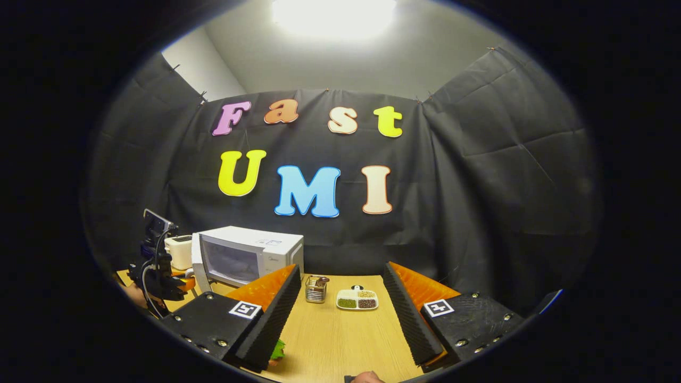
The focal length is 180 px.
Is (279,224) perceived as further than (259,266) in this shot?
Yes

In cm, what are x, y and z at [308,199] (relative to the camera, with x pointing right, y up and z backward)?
(-18.1, -2.3, -88.0)

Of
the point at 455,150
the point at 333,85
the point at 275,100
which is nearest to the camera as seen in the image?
the point at 455,150

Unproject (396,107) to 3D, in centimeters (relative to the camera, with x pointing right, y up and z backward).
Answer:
(36.6, 68.2, -98.5)

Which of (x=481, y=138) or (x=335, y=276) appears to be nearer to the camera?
(x=481, y=138)

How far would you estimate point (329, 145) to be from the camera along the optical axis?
0.923m

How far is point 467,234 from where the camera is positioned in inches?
24.58

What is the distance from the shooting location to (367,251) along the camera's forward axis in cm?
85.2

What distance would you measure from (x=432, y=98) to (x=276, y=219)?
51.77 inches

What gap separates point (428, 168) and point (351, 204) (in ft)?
1.675

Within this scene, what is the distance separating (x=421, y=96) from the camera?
1.058 metres

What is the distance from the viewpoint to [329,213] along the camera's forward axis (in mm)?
878

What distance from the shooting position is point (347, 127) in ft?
3.097

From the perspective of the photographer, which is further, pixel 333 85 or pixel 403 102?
pixel 333 85

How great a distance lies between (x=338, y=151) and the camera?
3.028 ft

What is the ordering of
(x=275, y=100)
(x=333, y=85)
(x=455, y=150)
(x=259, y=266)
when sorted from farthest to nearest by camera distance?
(x=333, y=85)
(x=275, y=100)
(x=455, y=150)
(x=259, y=266)

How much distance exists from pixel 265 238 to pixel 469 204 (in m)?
0.941

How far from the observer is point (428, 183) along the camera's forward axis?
34.77 inches

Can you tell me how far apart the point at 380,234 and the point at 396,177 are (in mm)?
365

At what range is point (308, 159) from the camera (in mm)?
905

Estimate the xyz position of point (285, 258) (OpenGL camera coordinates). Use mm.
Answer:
(-181, -229, -487)

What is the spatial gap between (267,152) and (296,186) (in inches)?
11.51

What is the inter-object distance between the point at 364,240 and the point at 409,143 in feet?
2.306
